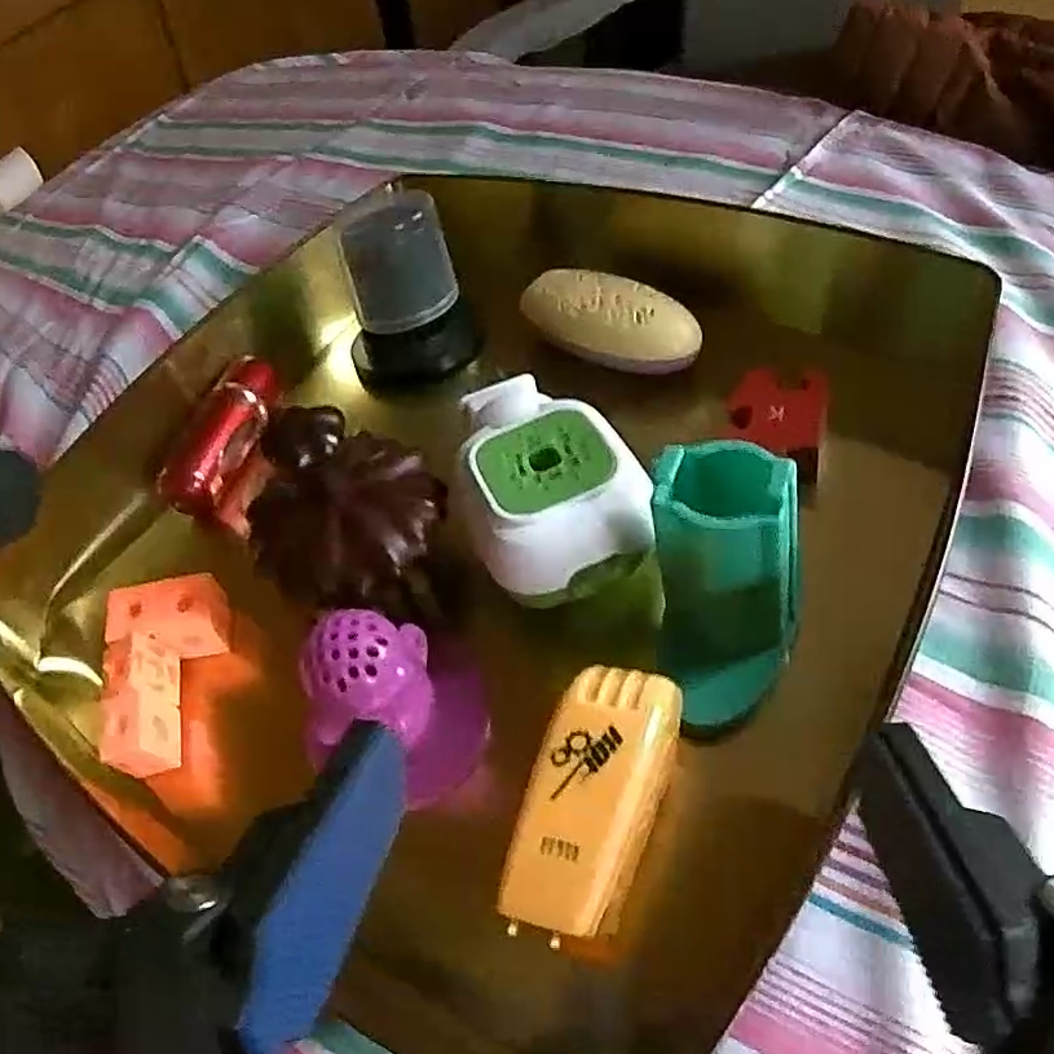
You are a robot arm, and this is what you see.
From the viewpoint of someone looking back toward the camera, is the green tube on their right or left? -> left
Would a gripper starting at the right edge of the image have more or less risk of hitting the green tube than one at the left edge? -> more
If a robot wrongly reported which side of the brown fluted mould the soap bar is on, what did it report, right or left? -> left
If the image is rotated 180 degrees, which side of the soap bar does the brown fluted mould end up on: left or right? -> right
